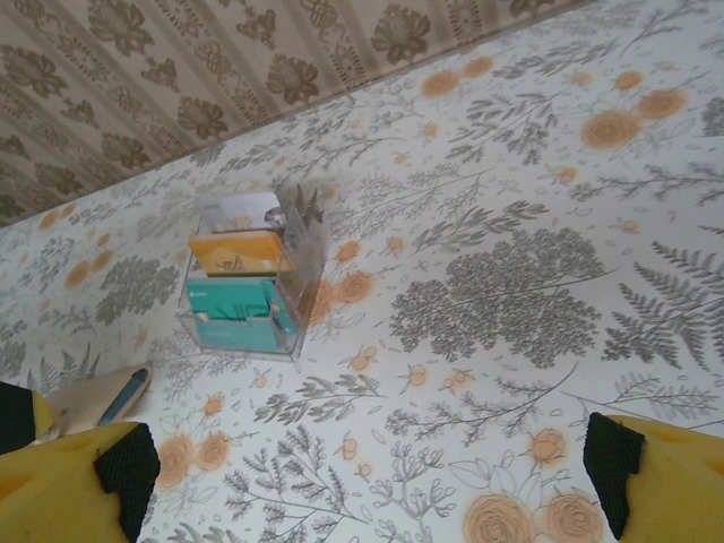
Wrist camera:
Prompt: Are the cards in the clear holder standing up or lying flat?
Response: Standing up

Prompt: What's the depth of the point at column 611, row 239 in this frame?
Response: roughly 30.6 centimetres

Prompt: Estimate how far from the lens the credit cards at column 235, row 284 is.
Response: roughly 35.5 centimetres

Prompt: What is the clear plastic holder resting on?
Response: The clear plastic holder is on a surface with a floral and leaf pattern.

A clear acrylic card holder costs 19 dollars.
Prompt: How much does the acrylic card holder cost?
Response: The acrylic card holder costs 19 dollars.

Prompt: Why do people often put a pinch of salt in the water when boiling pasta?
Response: They add salt so that the pasta takes on more flavour as it cooks.

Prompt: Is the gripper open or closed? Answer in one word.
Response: Open

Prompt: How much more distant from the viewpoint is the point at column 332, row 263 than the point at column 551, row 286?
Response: roughly 9.2 centimetres

